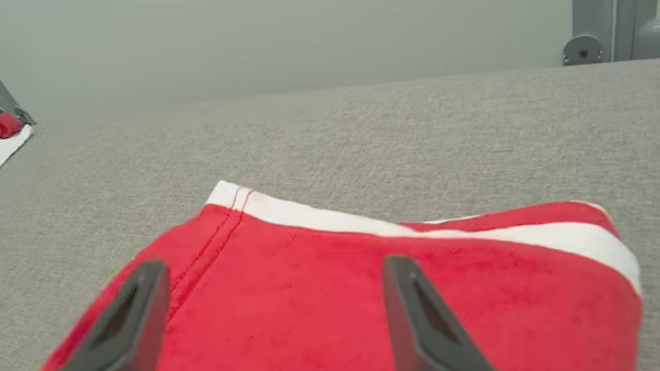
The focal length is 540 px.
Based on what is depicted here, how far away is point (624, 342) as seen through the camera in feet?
0.506

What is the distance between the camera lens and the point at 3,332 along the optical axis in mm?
267

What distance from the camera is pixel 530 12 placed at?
0.591m

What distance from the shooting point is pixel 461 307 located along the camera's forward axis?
0.162 m

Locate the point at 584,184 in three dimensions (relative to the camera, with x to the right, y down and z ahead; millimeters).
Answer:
(105, 0, 239)

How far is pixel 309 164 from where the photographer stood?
0.307 metres

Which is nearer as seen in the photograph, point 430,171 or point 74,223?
point 430,171

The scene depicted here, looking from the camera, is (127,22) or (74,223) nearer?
(74,223)

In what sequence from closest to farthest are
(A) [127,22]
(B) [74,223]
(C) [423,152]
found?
1. (C) [423,152]
2. (B) [74,223]
3. (A) [127,22]

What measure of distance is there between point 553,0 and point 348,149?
0.375 metres

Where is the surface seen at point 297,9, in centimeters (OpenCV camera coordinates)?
(-4.1, -21.3, 67.3)

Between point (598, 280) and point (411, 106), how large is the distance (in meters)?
0.195

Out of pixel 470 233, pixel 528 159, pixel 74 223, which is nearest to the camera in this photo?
pixel 470 233

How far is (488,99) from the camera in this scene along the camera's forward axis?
323 mm

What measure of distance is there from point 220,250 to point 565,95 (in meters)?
0.208

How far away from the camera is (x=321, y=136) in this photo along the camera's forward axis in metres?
0.334

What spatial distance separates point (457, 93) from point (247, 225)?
0.184 m

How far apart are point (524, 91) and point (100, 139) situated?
0.325 meters

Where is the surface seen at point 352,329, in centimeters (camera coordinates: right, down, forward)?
(0.7, 4.4, 16.5)

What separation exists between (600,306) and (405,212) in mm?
106

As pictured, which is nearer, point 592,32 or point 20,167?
point 20,167

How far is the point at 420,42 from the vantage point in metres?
0.649

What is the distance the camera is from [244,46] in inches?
29.02
